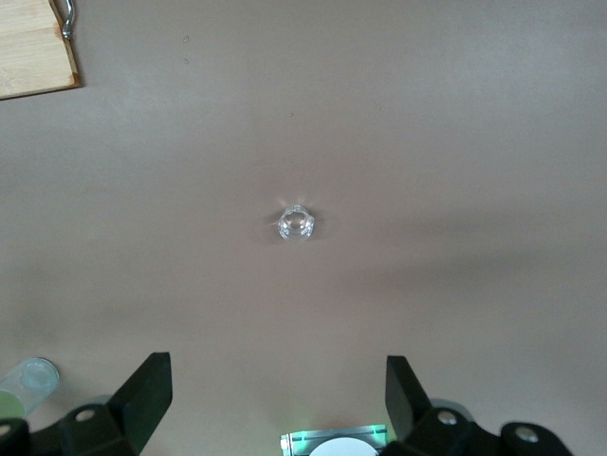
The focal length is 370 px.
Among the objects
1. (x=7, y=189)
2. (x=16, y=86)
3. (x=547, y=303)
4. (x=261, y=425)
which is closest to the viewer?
(x=16, y=86)

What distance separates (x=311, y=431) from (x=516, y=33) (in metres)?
0.731

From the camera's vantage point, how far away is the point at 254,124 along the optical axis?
545 mm

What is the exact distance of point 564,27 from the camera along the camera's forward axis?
0.522 meters

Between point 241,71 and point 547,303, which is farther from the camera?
point 547,303

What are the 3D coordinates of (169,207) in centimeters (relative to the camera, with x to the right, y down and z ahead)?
(-21.3, -3.4, 57.1)

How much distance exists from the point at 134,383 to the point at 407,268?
0.528 meters

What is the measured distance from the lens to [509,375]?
25.69 inches

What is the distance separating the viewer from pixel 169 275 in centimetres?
59.7

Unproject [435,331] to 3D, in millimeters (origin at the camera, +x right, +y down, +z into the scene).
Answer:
(224, 174, 629)

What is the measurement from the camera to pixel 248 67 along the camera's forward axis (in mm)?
525

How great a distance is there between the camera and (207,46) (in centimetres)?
51.8

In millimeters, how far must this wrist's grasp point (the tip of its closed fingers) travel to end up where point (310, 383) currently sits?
529

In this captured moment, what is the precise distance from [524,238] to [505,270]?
58mm

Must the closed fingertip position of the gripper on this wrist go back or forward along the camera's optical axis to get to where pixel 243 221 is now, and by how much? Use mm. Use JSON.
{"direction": "forward", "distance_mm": 414}

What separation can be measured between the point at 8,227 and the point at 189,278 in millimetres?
292

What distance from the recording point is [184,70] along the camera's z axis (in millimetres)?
525

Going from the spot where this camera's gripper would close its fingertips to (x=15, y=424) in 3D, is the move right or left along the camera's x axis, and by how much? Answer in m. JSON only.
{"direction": "left", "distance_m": 0.083}

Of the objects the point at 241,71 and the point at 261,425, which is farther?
the point at 261,425

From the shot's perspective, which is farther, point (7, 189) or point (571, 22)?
point (7, 189)

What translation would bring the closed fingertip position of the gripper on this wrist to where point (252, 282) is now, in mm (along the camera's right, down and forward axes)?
(-76, 27, 438)

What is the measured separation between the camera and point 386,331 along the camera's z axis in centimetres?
62.8

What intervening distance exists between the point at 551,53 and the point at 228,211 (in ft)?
1.746

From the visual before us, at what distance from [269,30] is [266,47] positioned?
0.071 feet

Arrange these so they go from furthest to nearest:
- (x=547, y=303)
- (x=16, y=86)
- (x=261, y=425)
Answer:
1. (x=261, y=425)
2. (x=547, y=303)
3. (x=16, y=86)

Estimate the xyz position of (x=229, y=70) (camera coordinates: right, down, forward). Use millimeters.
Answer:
(-110, -228, 526)

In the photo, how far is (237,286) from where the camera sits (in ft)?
1.979
